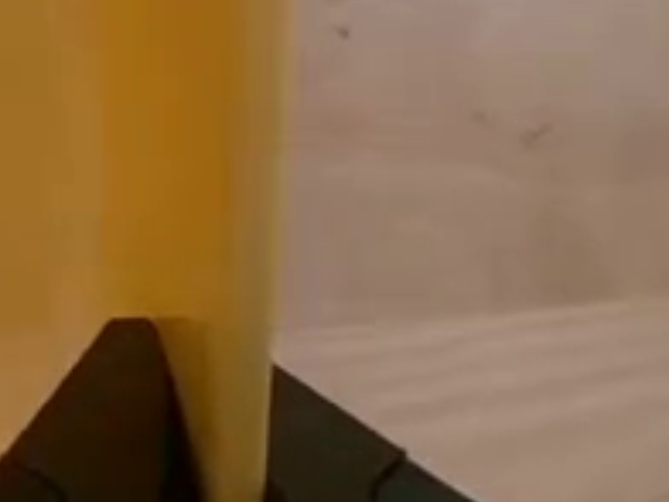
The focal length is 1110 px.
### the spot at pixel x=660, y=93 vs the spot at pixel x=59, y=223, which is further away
spot at pixel x=660, y=93

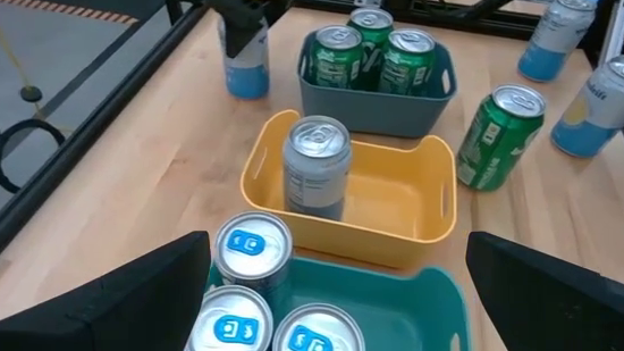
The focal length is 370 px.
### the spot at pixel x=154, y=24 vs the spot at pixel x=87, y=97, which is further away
spot at pixel x=154, y=24

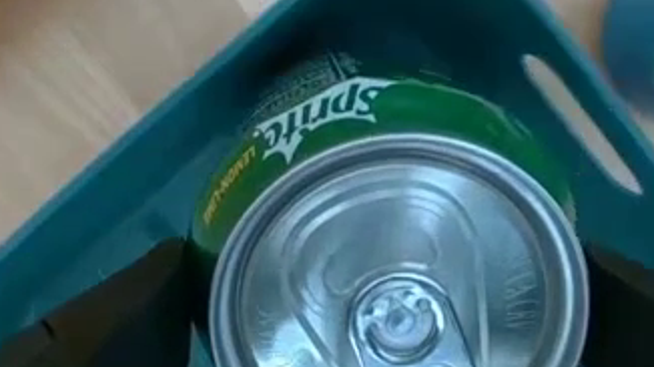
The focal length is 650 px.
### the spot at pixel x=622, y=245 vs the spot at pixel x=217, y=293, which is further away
spot at pixel x=622, y=245

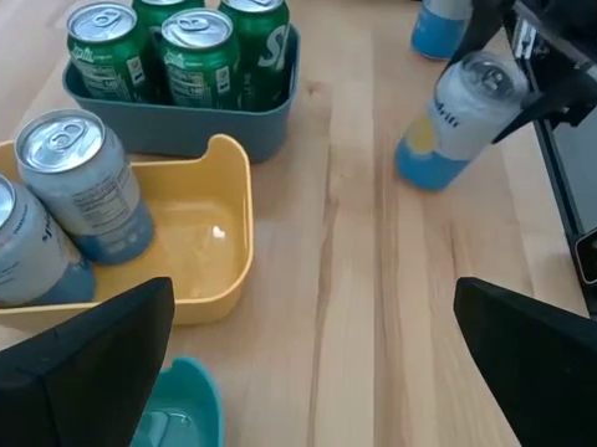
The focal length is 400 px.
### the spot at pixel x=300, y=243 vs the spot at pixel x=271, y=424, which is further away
spot at pixel x=300, y=243

